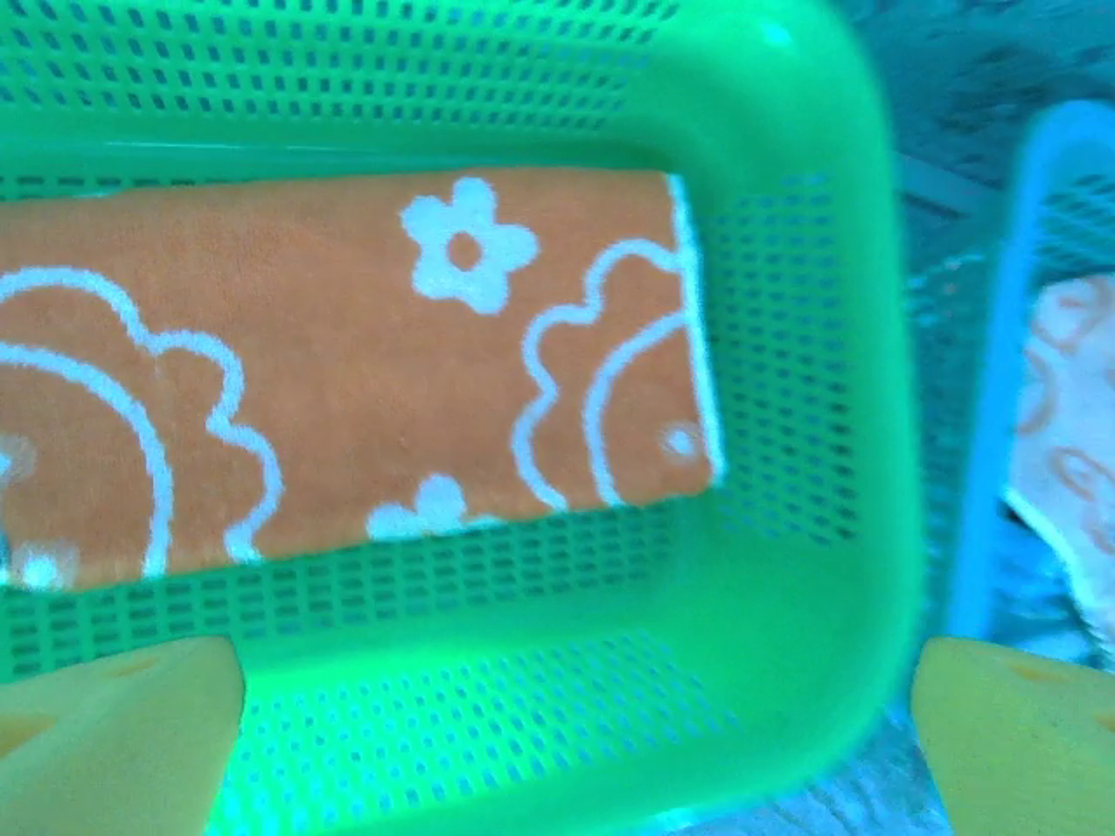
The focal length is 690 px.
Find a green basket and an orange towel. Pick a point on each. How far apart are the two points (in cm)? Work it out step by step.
Green basket: pixel (610, 669), depth ≈ 25.0 cm
Orange towel: pixel (262, 370), depth ≈ 23.3 cm
Offset across the image ≈ 16.2 cm
Depth offset = 25.0 - 23.3 = 1.7 cm
Distance = √(offset across the image² + depth offset²) = √(16.2² + 1.7²) = 16.3 cm
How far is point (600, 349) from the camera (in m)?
0.265
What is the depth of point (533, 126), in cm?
26.6
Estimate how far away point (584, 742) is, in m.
0.210
